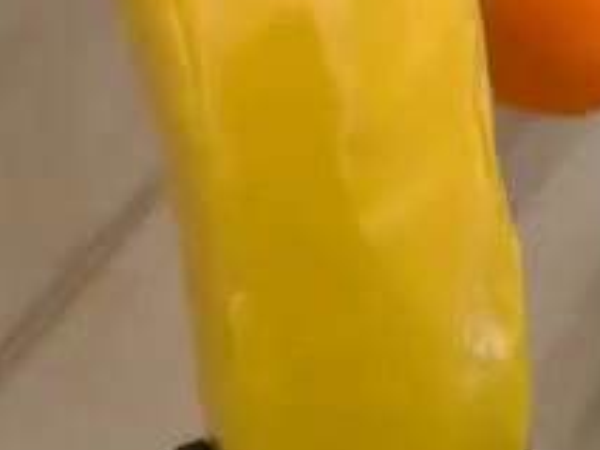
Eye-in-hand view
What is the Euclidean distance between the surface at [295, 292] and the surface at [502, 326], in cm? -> 2.0 cm
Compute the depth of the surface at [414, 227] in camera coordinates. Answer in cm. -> 8.1 cm
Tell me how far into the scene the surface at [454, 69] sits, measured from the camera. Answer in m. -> 0.082 m
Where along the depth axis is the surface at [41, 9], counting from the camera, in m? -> 0.156 m
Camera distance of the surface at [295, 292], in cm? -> 8.1 cm
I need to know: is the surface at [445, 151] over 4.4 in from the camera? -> No
